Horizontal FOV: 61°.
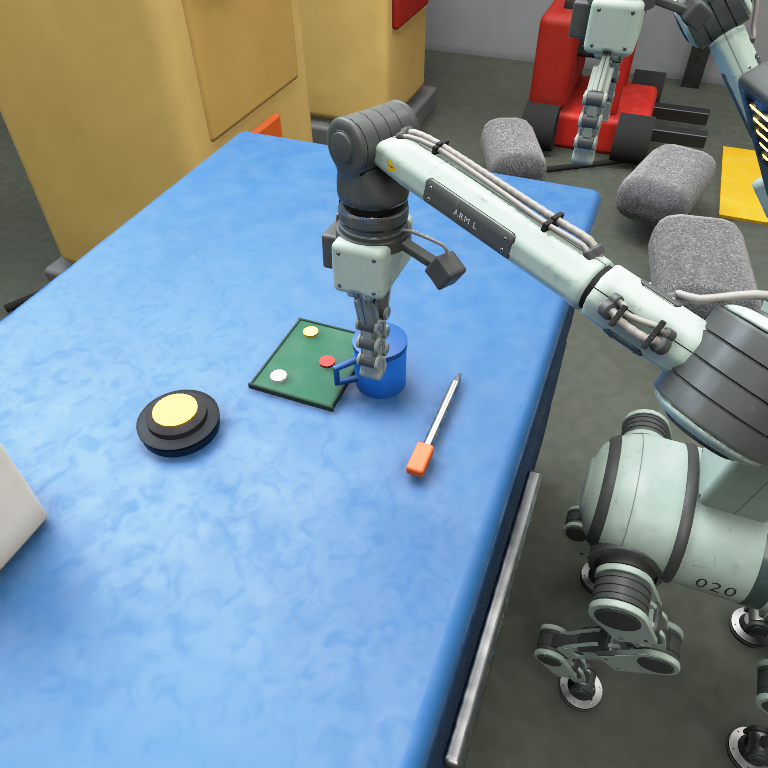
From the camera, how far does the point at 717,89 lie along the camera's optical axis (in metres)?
3.81

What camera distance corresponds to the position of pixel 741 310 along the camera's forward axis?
1.314 ft

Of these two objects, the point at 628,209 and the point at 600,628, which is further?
the point at 628,209

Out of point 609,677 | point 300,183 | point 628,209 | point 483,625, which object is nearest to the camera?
point 483,625

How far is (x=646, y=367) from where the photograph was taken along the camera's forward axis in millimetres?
2146

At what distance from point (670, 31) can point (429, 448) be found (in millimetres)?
4007

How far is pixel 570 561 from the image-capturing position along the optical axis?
1.65 meters

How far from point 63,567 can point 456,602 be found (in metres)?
0.42

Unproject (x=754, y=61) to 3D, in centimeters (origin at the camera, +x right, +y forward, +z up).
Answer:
(50.8, 89.4, 44.2)

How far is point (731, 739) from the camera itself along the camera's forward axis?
133.1 centimetres

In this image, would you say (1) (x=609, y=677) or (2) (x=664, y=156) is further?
(2) (x=664, y=156)

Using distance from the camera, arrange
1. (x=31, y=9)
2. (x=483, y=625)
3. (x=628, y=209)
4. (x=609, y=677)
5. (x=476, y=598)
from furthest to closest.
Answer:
(x=628, y=209) → (x=31, y=9) → (x=609, y=677) → (x=483, y=625) → (x=476, y=598)

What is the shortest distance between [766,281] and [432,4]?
9.439 ft

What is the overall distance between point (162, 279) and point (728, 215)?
2.57 meters

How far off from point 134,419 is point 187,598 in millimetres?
280

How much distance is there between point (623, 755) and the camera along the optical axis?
133.1cm

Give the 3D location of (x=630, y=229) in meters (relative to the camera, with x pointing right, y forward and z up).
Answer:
(1.037, 2.745, 0.650)

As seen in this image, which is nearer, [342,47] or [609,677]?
[609,677]

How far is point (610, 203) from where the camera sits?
2.90 metres

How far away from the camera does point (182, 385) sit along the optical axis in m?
0.90

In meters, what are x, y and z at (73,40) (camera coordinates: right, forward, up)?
(-0.811, 1.704, 0.897)

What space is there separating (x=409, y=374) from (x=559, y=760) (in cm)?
93.9

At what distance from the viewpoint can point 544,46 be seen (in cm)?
298.0
